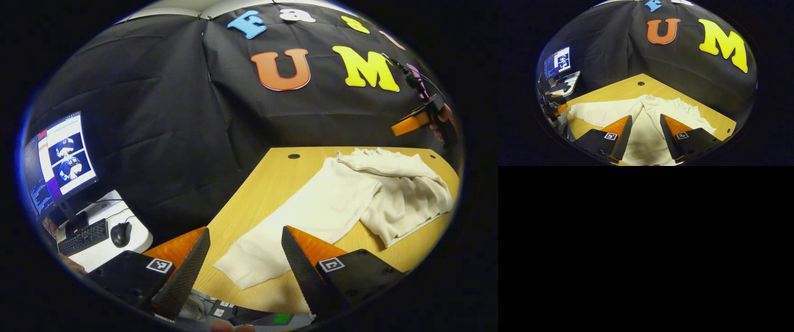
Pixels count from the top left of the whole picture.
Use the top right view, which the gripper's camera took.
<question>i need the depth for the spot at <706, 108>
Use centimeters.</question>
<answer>35.9</answer>
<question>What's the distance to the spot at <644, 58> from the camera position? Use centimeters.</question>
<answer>67.0</answer>
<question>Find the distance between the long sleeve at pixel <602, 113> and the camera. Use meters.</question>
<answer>0.302</answer>
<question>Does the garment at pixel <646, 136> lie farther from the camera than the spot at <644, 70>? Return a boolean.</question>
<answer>false</answer>
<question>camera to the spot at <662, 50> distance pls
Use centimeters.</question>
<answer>49.8</answer>
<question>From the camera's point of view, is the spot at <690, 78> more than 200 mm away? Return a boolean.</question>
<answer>true</answer>
